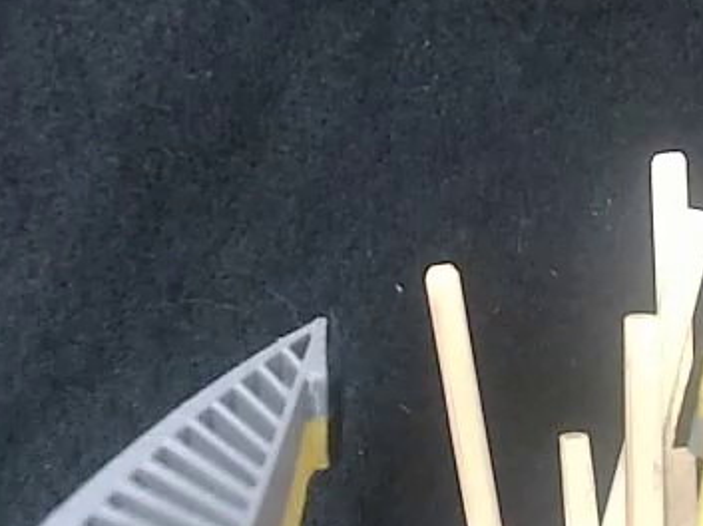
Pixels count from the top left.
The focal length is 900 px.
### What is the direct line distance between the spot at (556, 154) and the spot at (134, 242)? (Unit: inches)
About 2.8 in.

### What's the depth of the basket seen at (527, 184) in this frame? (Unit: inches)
I don't see the basket anywhere in the frame.

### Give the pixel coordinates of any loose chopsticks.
(654, 429)

